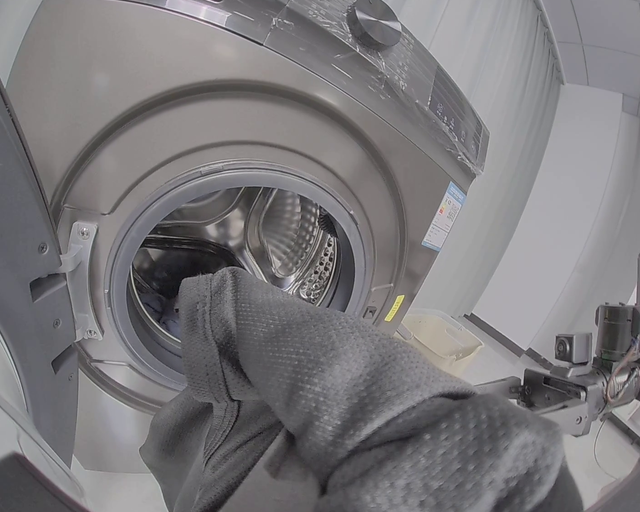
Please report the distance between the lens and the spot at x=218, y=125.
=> Roughly 18.1 cm from the viewpoint.
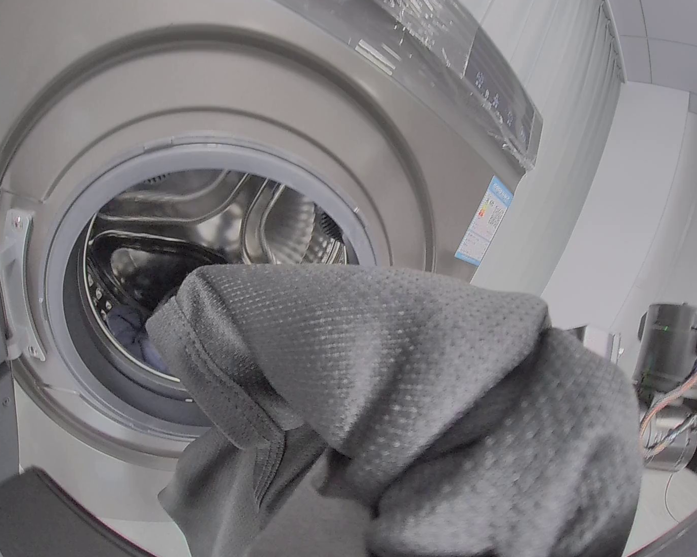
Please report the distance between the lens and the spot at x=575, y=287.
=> Roughly 171.2 cm from the viewpoint.
